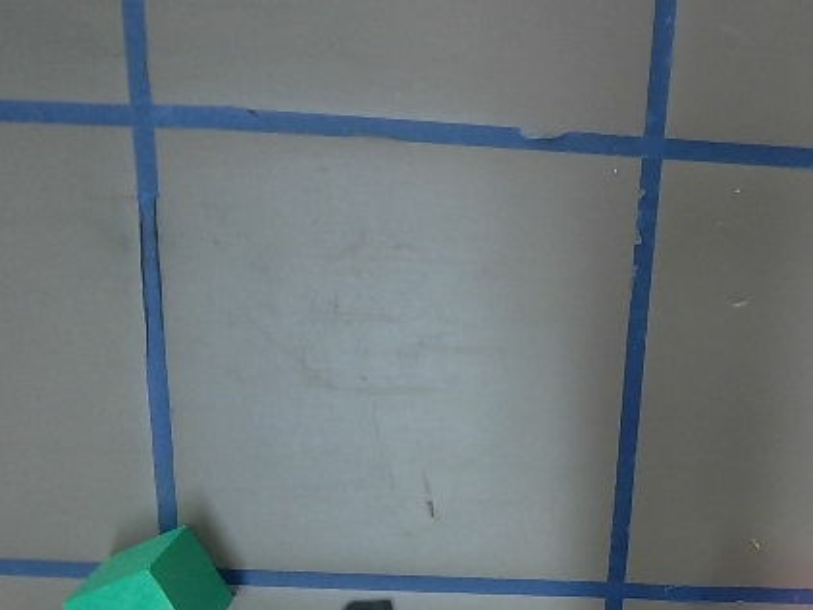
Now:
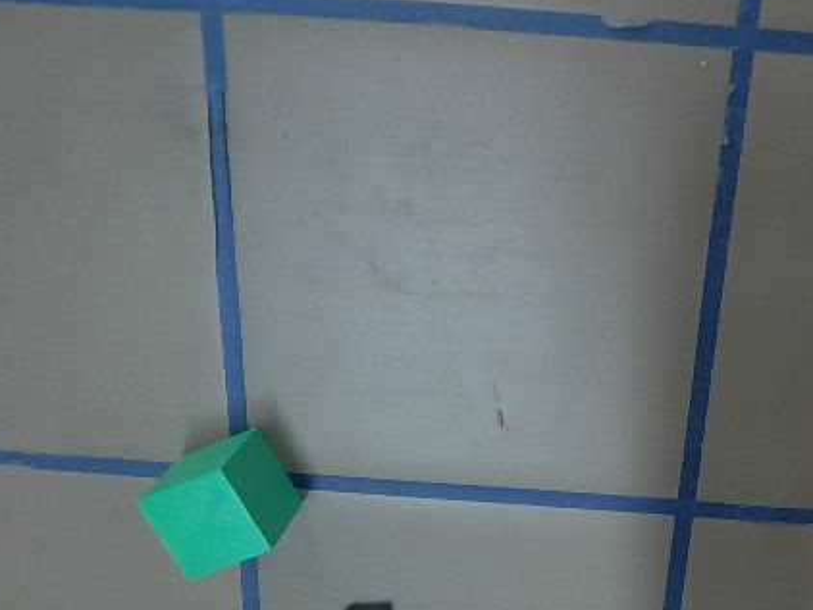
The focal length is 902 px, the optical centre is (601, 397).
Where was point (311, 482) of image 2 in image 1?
[242, 577]
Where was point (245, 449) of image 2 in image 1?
[175, 546]
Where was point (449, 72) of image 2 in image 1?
[375, 180]
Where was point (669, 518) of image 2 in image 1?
[600, 601]
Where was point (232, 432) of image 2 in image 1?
[161, 529]
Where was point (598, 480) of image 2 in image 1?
[528, 566]
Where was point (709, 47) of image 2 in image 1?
[620, 156]
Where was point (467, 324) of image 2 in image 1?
[396, 417]
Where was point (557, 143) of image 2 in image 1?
[480, 245]
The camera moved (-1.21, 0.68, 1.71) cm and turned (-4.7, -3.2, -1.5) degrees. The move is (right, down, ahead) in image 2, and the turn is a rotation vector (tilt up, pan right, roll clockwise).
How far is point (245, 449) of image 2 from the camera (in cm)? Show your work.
Same point in image 1: (175, 546)
Lens distortion: small
Corrected for the turn = (175, 546) rotated by (4.7, 3.2, 1.5) degrees = (236, 458)
Shift in x = 236 - 245 = -9 px, too small to triangulate
Depth by eye ≈ 45.6 cm
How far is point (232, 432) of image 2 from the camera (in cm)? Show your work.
Same point in image 1: (161, 529)
Lens distortion: small
Corrected for the turn = (161, 529) rotated by (4.7, 3.2, 1.5) degrees = (223, 441)
Shift in x = 223 - 232 = -9 px, too small to triangulate
Depth by eye ≈ 47.6 cm
